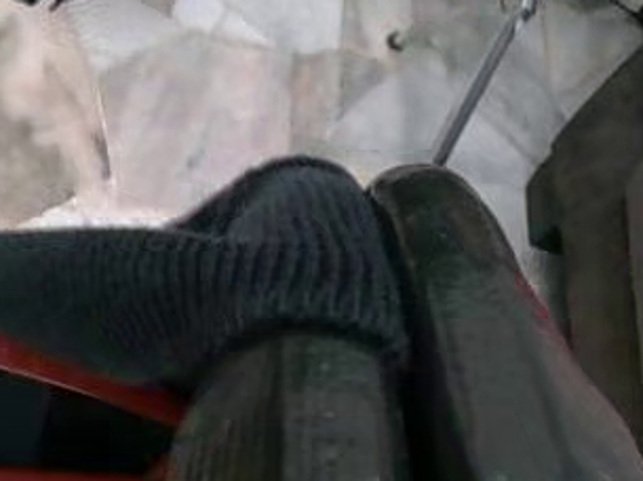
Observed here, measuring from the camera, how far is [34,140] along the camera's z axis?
0.938m

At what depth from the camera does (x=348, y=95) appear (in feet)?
3.841

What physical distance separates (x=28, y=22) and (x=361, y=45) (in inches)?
18.14

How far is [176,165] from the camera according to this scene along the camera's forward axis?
1002 millimetres

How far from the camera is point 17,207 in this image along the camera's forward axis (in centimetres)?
89.5

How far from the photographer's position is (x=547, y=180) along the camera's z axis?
116.3 centimetres

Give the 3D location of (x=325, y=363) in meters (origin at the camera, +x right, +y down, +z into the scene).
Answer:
(0.000, 0.009, 0.060)

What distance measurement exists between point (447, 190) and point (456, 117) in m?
0.922

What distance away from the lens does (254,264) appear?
0.217 feet

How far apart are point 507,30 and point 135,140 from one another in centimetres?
43.4

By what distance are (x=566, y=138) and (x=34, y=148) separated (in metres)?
0.666

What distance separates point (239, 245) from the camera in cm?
6.9

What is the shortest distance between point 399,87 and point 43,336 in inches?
45.86

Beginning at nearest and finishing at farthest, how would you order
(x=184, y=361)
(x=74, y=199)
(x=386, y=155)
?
(x=184, y=361) < (x=74, y=199) < (x=386, y=155)

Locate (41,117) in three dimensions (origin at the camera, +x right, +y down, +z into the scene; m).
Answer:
(-0.320, -0.140, 0.954)

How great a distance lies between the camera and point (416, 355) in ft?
0.213

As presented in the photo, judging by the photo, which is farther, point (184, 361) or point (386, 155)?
point (386, 155)

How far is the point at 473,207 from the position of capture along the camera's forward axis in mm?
83

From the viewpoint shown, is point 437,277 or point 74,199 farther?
point 74,199

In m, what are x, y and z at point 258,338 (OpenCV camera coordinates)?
(-0.005, 0.007, 0.063)

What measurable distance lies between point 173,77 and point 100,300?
1.017 metres

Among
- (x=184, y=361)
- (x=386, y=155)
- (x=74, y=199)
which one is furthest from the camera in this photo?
(x=386, y=155)
